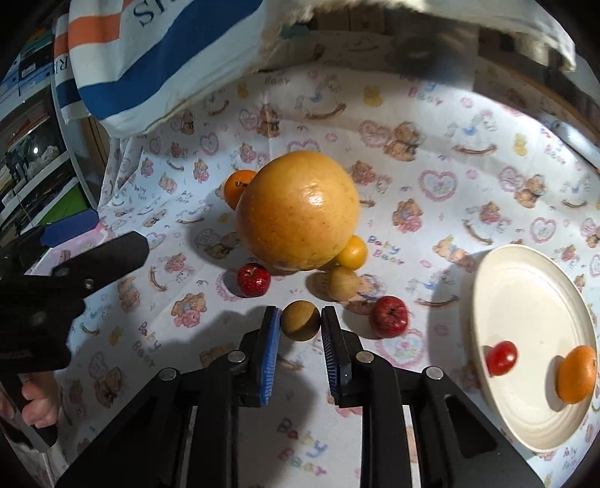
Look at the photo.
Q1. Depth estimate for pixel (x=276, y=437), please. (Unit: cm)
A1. roughly 10.0cm

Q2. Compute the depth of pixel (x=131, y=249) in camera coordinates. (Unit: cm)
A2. roughly 9.0cm

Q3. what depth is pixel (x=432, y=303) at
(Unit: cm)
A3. roughly 15.5cm

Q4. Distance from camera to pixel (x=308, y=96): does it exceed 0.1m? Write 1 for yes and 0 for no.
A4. 1

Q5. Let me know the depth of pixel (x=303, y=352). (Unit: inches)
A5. roughly 5.5in

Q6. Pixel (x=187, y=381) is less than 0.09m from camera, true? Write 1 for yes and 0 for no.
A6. 1

